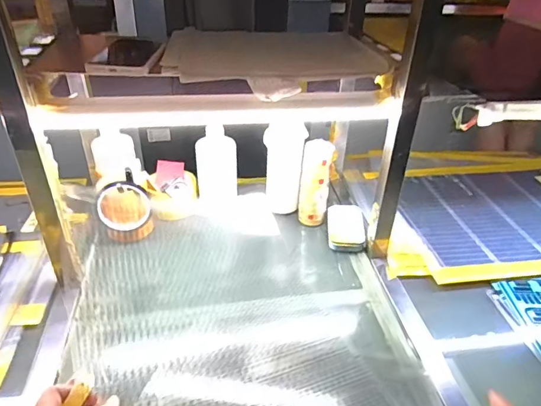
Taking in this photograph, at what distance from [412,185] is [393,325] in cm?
40.9

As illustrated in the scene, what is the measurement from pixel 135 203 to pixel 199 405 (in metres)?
0.403

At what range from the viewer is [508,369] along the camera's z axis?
588 millimetres

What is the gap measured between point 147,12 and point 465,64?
1.387 metres

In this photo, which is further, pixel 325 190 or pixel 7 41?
pixel 325 190

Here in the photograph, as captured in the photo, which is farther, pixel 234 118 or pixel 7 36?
pixel 234 118

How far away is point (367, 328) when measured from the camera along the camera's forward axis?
640mm

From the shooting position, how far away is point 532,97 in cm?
174.5

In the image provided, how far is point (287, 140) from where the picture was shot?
794 millimetres

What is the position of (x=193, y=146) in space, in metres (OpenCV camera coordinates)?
(-0.144, -0.106, 0.813)

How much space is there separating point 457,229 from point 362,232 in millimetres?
221

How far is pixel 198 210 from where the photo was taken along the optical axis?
0.846 m

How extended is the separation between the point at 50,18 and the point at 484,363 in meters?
0.826

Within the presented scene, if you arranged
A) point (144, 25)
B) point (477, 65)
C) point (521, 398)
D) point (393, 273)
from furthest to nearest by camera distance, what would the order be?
point (477, 65) → point (144, 25) → point (393, 273) → point (521, 398)

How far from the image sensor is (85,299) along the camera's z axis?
2.161 feet

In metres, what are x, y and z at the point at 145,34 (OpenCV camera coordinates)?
(-0.423, -0.572, 1.468)

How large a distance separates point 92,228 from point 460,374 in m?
0.616

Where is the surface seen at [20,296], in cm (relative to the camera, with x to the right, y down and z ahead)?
(-37.5, 14.0, 64.8)

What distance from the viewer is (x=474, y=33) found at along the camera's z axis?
1796 mm

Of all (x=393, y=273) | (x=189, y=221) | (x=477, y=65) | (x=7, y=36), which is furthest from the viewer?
(x=477, y=65)

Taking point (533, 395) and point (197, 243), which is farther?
point (197, 243)

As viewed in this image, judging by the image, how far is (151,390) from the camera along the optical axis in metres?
0.503

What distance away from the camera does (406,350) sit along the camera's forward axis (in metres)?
0.604
